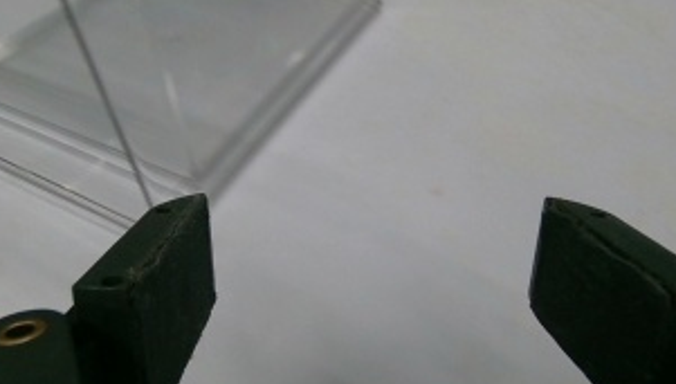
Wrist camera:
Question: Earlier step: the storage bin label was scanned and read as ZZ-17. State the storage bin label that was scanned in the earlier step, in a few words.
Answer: Bin label ZZ-17

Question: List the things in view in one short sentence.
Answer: A clear plastic box-like object, a white surface and two dark gripper fingers are in view.

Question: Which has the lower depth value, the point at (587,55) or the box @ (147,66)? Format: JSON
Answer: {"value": "box @ (147,66)"}

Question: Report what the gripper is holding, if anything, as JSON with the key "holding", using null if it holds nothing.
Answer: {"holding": null}

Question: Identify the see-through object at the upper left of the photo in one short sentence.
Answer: It is a clear plastic object that looks like a transparent box or container.

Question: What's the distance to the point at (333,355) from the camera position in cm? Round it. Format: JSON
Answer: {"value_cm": 14}

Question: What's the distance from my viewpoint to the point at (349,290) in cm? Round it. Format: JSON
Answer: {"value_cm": 16}

